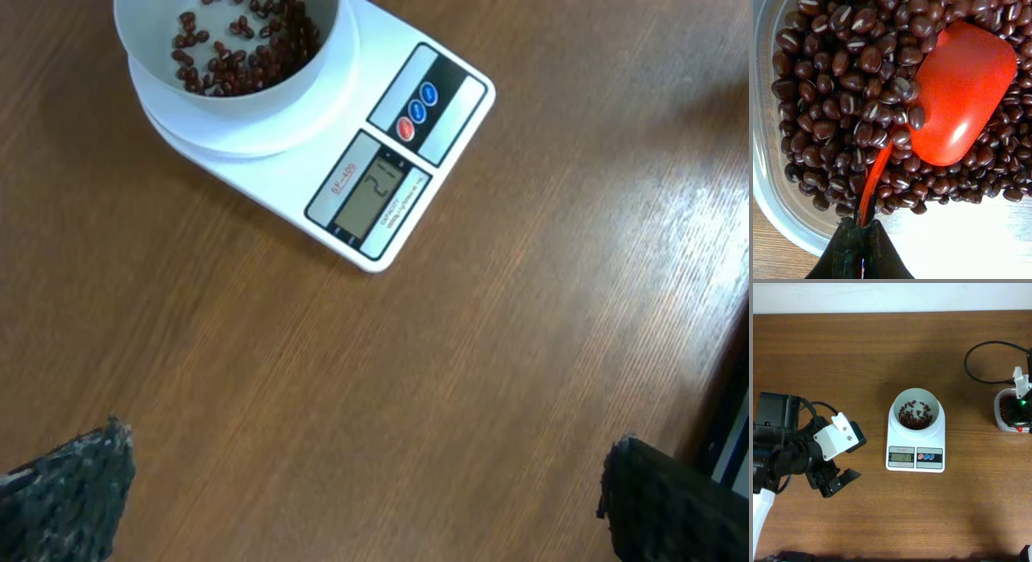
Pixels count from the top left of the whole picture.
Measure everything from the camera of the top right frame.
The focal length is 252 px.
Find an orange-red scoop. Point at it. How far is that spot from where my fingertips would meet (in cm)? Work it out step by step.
Where the fingertips would meet: pixel (863, 231), depth ≈ 9.5 cm
Orange-red scoop: pixel (963, 92), depth ≈ 9.5 cm
Forward = object depth − fingertip depth = 9.5 − 9.5 = 0.0 cm
Right of the fingertips ≈ 3.8 cm
Down from the fingertips ≈ -5.2 cm
Straight-line distance = √(forward² + right² + down²) = √(0.0² + 3.8² + (-5.2)²) = 6.4 cm
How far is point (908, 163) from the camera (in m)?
0.10
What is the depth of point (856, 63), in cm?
9.1
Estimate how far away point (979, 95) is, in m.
0.10
